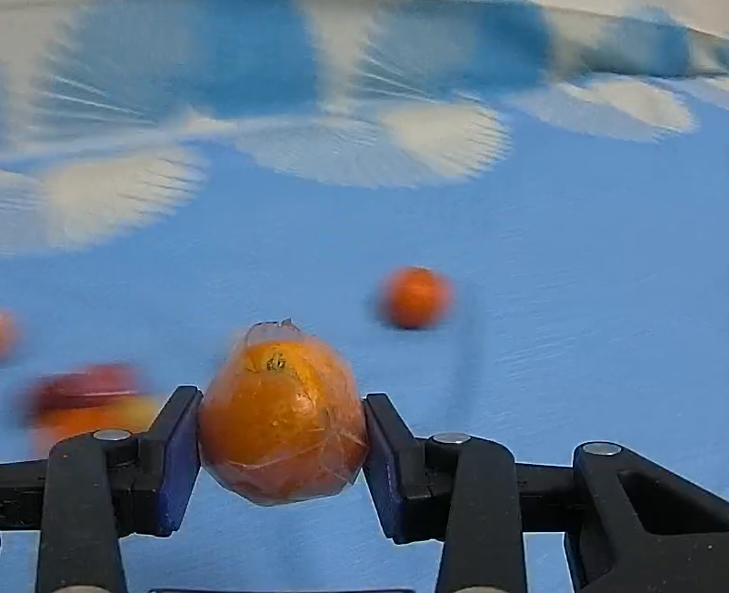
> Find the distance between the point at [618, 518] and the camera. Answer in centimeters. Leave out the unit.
7.6
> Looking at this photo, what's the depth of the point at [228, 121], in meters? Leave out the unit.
0.599
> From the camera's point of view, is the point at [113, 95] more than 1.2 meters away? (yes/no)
no
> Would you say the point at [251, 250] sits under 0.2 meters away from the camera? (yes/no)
no
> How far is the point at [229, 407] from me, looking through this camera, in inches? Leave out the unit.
4.8
